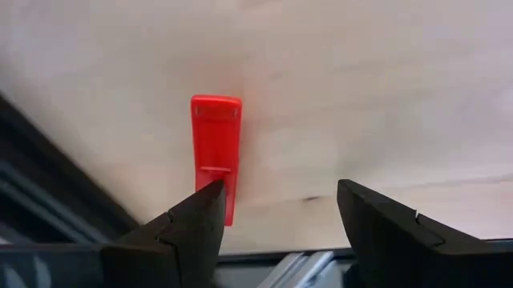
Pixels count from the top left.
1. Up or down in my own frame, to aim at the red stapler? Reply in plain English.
Should be up.
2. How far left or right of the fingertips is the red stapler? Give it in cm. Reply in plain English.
Close to 2.7 centimeters left.
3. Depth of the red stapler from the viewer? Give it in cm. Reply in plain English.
It's roughly 10.3 centimeters from the lens.
